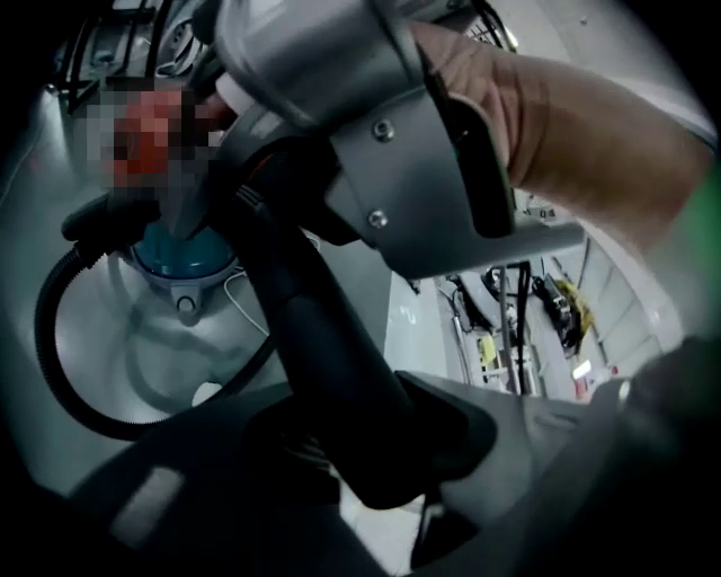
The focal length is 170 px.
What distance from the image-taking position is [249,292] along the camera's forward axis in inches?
19.33

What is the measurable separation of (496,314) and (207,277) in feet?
3.90

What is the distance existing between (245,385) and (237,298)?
0.26 metres

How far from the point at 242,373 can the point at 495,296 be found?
1.10 m

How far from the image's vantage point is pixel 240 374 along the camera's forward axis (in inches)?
15.25

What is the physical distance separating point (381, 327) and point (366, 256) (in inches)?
18.02

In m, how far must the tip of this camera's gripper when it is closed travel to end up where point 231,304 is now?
0.52

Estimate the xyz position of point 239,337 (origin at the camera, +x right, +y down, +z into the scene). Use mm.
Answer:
(-370, 146, 424)

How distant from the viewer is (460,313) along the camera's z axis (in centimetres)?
81.9

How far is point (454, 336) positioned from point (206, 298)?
92.6cm

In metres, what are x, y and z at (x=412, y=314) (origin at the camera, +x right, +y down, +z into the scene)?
(0.430, 0.244, 1.497)

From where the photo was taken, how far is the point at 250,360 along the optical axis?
42.5cm

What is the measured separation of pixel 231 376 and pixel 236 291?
25.5 centimetres

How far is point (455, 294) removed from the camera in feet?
2.66

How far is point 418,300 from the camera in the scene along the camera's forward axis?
5.574 ft

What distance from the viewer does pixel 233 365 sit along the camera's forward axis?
0.38 meters

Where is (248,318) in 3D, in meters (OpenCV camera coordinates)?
(-0.359, 0.094, 0.461)

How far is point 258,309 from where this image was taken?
496 millimetres

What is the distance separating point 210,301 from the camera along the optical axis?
388mm
